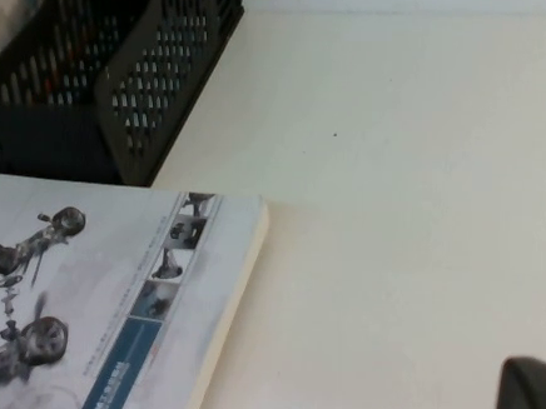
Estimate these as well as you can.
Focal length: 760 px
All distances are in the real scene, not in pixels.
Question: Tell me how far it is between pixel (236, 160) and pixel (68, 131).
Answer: 4.8 inches

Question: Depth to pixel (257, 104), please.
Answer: 22.9 inches

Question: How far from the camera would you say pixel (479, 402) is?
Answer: 15.1 inches

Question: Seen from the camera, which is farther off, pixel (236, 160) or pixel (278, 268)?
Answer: Pixel (236, 160)

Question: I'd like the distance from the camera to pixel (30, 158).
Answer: 19.9 inches

